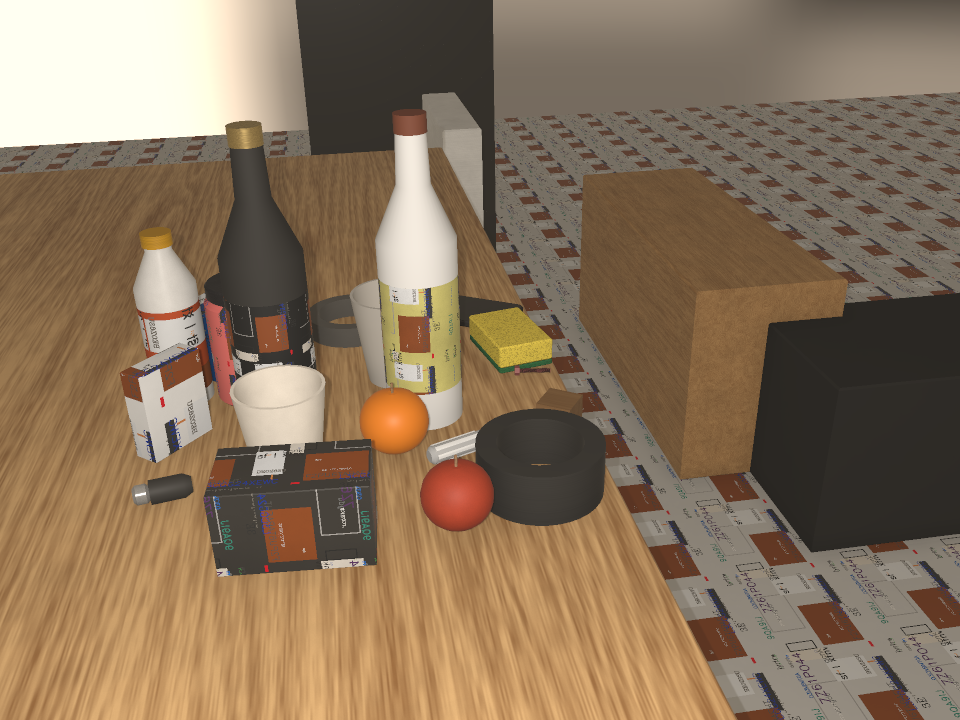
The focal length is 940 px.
### what depth is the cup at (x=280, y=393) at
85.7 centimetres

### For the log: distance between the cup at (x=280, y=393) and the bottle at (x=419, y=280)?
16.3 centimetres

### How far is pixel (x=502, y=291) to pixel (x=908, y=638)?
101.6 centimetres

### How far into the scene is the bottle at (x=419, y=280), counting from the camera?
85.3 centimetres

### Do you think pixel (x=908, y=638) or pixel (x=272, y=367) is closer to the camera?
pixel (x=272, y=367)

### What's the extra depth of pixel (x=364, y=161) beyond pixel (x=502, y=291)?
60.2 centimetres

### Could you work out the distance between pixel (x=70, y=155) and pixel (x=293, y=465)?
468.7 centimetres

